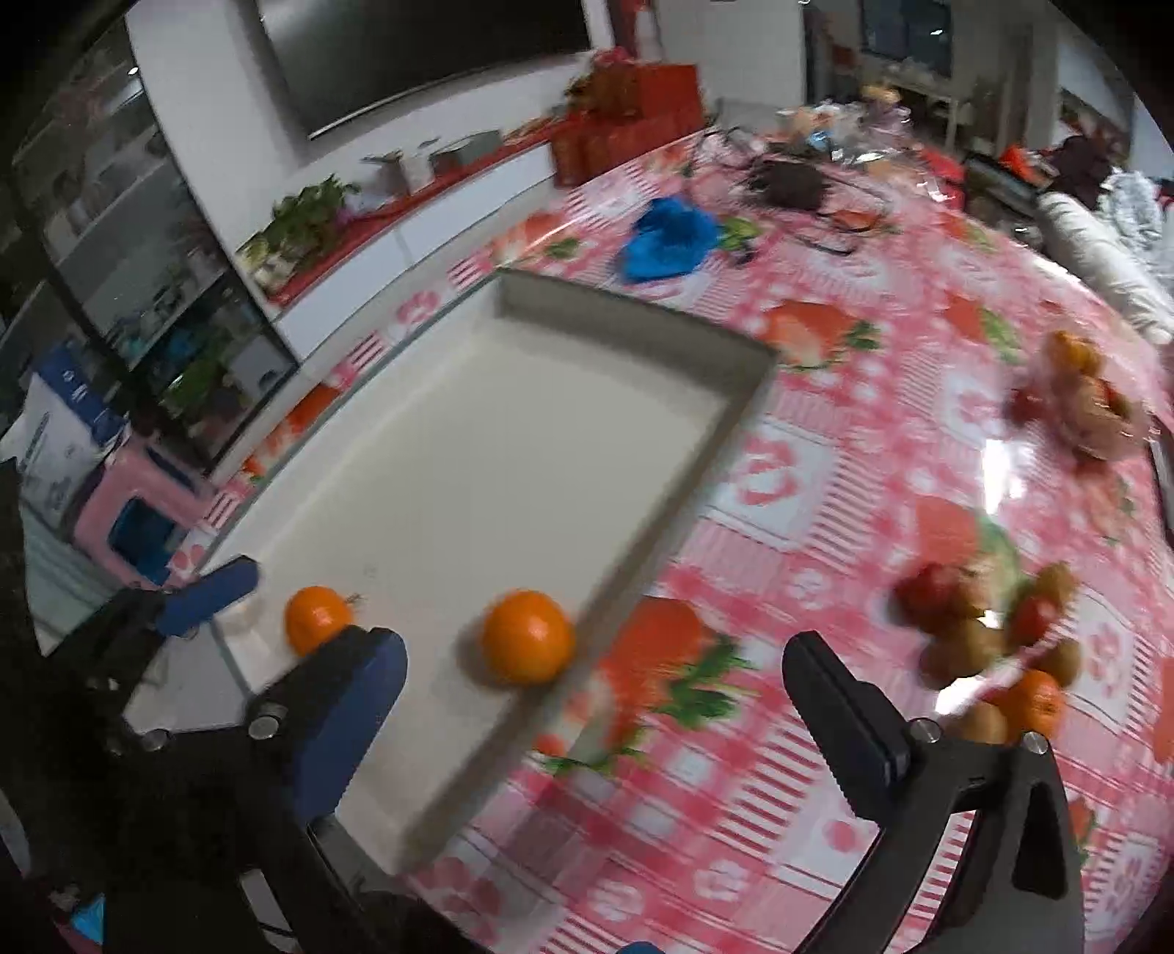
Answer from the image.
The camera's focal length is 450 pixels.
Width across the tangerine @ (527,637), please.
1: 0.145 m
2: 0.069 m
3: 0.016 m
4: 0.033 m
4: 0.033 m

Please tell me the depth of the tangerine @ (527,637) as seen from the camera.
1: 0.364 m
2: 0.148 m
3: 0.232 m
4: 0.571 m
2: 0.148 m

